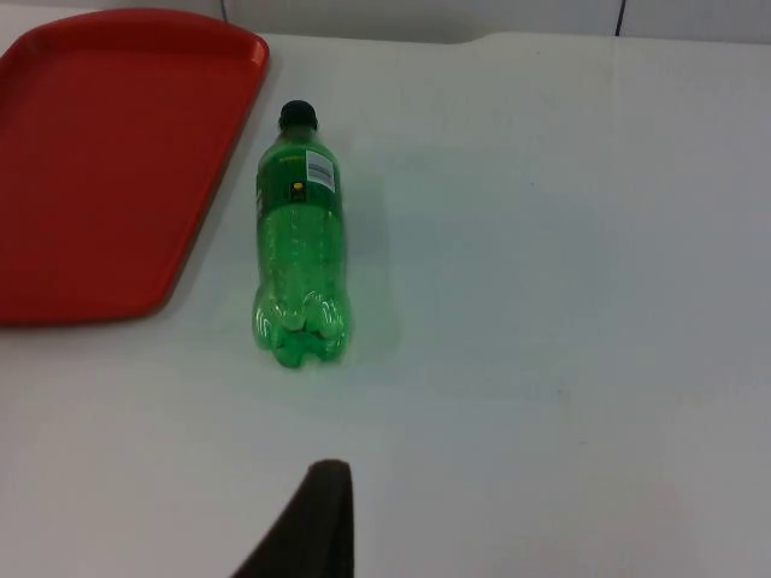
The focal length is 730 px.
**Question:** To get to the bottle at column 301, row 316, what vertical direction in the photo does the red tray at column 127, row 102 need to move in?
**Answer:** down

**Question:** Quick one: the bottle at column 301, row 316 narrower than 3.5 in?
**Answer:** yes

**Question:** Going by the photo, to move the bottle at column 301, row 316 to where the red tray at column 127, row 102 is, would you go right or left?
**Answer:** left

